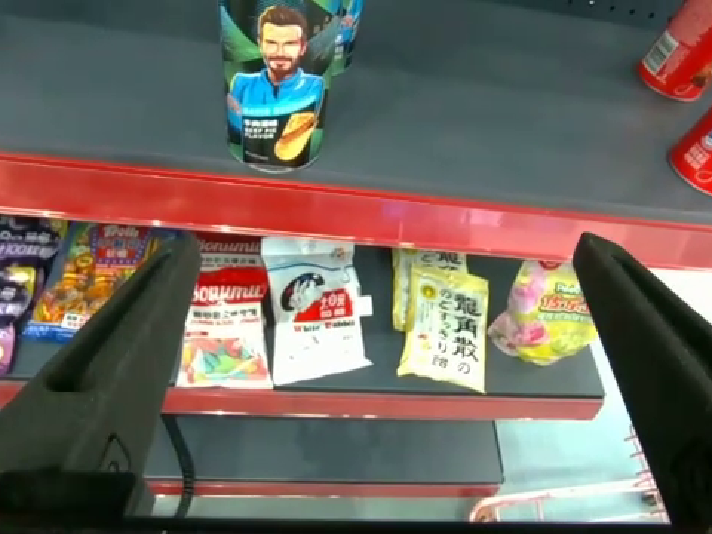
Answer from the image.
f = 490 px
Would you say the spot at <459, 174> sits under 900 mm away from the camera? yes
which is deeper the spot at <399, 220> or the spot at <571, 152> spot at <571, 152>
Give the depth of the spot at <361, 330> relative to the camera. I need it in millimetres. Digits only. 728
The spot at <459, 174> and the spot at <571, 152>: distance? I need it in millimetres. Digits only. 111
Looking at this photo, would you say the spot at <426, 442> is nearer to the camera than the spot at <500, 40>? no
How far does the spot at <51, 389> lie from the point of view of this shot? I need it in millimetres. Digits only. 80
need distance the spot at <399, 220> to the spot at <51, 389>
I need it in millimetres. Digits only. 281
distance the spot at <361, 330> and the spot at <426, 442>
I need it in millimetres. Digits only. 445
